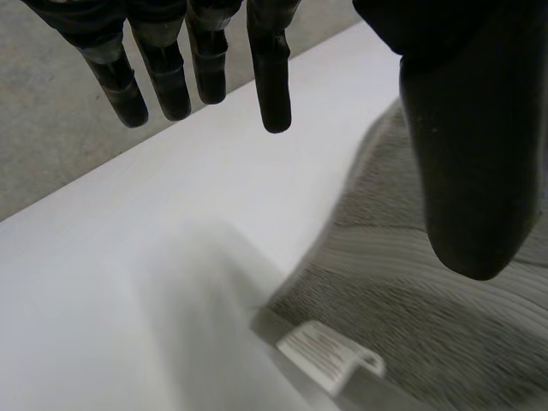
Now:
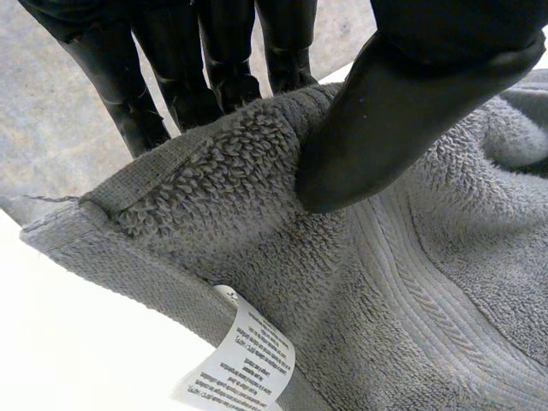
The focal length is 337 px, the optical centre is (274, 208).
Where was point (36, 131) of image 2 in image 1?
out of view
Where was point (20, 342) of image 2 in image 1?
out of view
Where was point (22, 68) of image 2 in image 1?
out of view
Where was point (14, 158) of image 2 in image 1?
out of view
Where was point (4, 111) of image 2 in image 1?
out of view
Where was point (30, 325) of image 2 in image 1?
out of view
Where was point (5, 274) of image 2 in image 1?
out of view
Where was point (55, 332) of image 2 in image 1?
out of view
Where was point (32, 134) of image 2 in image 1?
out of view
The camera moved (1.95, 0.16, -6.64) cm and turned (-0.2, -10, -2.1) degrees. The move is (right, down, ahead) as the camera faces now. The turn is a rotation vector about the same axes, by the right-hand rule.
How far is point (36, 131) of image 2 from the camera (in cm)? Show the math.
In image 1: out of view, so can't triangulate
Depth ≈ 58.8 cm
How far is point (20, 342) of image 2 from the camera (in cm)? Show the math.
In image 1: out of view, so can't triangulate
Depth ≈ 42.4 cm
